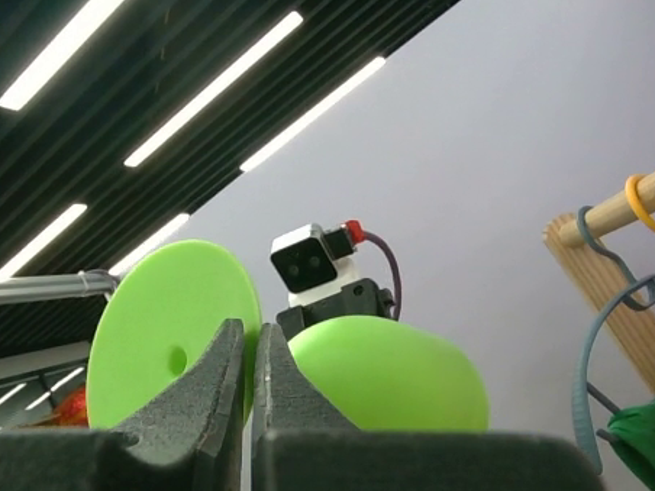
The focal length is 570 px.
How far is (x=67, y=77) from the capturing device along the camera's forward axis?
2.12 metres

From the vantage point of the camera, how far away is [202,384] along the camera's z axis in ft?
0.32

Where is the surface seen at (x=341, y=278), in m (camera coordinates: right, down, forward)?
(0.010, 0.025, 0.430)

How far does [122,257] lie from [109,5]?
7.498 ft

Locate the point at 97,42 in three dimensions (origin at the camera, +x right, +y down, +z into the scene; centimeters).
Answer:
(-86.3, -76.4, 206.6)

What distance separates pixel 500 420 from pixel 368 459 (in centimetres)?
87.5

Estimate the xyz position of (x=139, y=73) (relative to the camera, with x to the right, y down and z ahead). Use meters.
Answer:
(-0.799, -0.734, 2.357)

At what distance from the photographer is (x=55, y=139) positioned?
2.39 m

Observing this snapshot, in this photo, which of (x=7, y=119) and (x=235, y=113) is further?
(x=235, y=113)

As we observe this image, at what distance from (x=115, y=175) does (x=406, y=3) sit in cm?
182.1

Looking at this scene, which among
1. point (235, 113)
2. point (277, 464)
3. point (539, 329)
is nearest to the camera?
point (277, 464)

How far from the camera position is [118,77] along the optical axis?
2.30 m

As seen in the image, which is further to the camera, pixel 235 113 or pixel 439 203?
pixel 235 113

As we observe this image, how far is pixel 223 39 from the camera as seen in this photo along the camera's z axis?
2.50 m

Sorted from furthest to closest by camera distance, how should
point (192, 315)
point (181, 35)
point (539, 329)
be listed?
1. point (181, 35)
2. point (539, 329)
3. point (192, 315)

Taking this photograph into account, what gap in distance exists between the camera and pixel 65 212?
9.577ft

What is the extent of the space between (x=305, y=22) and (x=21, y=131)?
139.7cm

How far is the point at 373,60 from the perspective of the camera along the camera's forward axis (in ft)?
11.35

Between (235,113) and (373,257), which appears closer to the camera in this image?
(373,257)

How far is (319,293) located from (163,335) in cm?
27.6

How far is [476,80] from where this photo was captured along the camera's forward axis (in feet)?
2.77

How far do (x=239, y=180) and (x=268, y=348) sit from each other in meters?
0.88

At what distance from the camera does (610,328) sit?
24.11 inches
